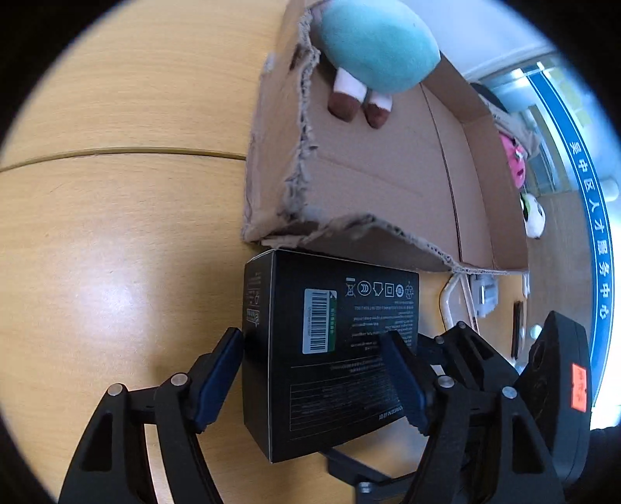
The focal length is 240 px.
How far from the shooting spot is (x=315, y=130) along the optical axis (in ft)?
0.518

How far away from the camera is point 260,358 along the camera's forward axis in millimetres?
95

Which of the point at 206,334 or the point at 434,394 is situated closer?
the point at 434,394

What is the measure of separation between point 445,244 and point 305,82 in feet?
0.763

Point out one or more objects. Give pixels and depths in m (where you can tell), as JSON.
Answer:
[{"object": "white phone case", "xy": [450, 295], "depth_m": 0.239}, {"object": "black-and-white plush", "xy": [534, 219]}, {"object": "pink plush", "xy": [512, 163]}, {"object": "black product box", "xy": [342, 384], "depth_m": 0.102}, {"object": "turquoise plush toy", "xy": [377, 47]}, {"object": "grey stand", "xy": [483, 295], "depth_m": 0.263}]

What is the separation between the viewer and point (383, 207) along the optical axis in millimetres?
185

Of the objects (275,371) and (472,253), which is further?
(472,253)

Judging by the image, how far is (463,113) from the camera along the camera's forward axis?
0.339 metres

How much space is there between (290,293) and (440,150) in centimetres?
31.3

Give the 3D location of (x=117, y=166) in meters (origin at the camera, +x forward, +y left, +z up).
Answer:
(0.092, 0.105, 0.052)

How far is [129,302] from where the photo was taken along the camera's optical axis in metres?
0.093

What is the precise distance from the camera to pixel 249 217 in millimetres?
122

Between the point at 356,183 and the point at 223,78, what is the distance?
0.129 m

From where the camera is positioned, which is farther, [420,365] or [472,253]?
[472,253]

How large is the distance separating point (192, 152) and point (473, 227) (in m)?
0.364

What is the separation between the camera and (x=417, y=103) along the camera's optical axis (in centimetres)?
26.5

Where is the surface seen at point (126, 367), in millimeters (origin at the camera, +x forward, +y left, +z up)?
(87, 93, -53)

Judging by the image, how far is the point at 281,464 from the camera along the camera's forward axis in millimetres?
123
